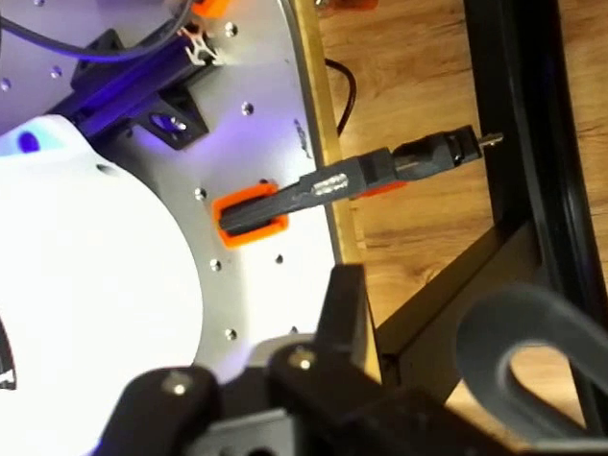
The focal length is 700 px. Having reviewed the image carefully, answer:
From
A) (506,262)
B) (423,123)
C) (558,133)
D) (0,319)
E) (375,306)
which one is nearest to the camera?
(558,133)

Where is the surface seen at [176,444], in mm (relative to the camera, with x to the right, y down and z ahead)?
(-16, 29, 98)

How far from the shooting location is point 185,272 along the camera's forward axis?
380 mm

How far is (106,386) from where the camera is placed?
0.351 meters

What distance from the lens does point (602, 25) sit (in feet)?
3.245

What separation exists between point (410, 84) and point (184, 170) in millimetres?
820

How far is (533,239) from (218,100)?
72.4 centimetres

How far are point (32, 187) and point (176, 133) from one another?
0.078 m

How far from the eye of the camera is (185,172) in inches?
15.83

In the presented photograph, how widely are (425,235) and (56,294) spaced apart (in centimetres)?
94.5

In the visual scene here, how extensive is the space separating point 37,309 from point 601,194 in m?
0.924

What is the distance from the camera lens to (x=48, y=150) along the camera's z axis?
1.259ft

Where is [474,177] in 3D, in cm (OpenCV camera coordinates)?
(28.3, -8.5, 114.3)

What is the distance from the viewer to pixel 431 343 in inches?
23.45

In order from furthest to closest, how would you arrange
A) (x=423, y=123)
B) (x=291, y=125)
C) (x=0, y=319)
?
1. (x=423, y=123)
2. (x=291, y=125)
3. (x=0, y=319)

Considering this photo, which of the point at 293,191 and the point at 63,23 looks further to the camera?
the point at 63,23

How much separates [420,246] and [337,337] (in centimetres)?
111.5

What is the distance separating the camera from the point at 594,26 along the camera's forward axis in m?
0.994

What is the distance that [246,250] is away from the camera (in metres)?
0.395

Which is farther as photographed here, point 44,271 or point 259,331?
point 259,331

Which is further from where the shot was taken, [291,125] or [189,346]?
[189,346]

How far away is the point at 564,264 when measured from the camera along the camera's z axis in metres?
0.287

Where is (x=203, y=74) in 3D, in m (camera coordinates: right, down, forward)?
(-0.050, -0.079, 0.378)
